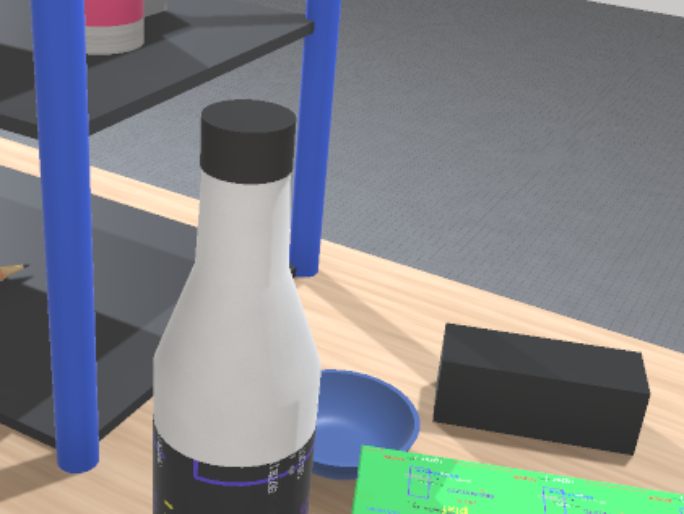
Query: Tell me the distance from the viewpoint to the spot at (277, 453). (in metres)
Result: 0.344 meters
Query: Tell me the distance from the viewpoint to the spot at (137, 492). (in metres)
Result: 0.490 meters
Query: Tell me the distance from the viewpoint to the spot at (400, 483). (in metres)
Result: 0.420 meters
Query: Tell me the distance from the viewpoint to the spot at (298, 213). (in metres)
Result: 0.675 meters
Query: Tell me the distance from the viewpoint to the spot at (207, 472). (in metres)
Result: 0.342 meters
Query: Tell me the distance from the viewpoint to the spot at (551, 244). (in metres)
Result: 2.385 meters
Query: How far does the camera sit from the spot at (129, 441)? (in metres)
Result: 0.523 meters
